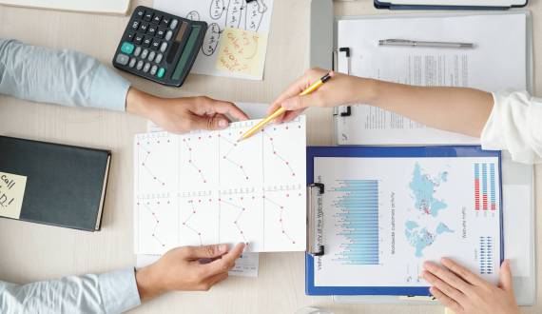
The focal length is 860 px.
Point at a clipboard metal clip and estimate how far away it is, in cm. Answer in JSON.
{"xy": [315, 219], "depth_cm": 136.1}
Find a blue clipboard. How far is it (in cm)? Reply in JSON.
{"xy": [385, 155], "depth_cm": 136.3}
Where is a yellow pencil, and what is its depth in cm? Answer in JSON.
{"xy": [282, 109], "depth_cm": 128.6}
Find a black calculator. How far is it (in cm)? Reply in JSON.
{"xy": [160, 46], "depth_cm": 139.2}
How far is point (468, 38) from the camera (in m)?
1.370
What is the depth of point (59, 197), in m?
1.399
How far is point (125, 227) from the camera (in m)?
1.399
